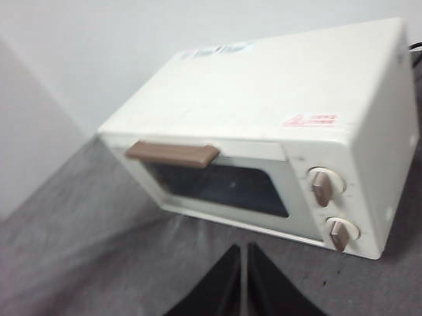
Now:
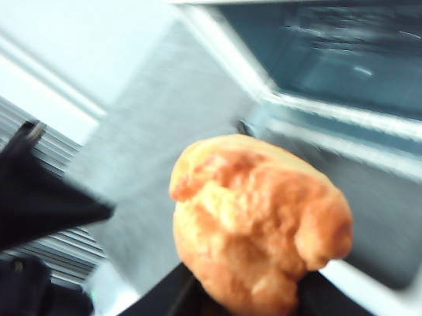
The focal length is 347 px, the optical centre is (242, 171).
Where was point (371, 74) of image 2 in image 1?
[234, 184]
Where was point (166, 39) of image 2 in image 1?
[74, 153]
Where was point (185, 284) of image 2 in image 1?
on the gripper
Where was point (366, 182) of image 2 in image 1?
hidden
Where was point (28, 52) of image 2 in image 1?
out of view
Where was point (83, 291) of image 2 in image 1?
out of view
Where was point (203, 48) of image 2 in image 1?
[109, 161]
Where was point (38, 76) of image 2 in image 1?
out of view
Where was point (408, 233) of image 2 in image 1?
hidden
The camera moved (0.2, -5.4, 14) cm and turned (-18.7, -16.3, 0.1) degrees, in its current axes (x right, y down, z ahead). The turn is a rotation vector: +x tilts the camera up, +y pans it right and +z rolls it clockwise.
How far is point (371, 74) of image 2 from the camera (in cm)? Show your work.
Match in image 1: (234, 184)
Lens distortion: small
Corrected for the turn = (234, 184) rotated by (18.7, 16.3, -0.1) degrees = (338, 65)
Parallax in x = 338 - 371 = -33 px
Pixels from centre = 338 - 242 = 96 px
Depth = (focal length × move right - pixels from centre × move ahead) / parallax = (347 × 0.2 - 96 × 14) / (-33) = (69.4 - 1344) / (-33) = -1274.6 / (-33) = 38.6 cm
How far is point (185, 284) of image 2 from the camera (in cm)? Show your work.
Match in image 1: it moves with the camera, so can't triangulate
Estimated depth ≈ 9.1 cm
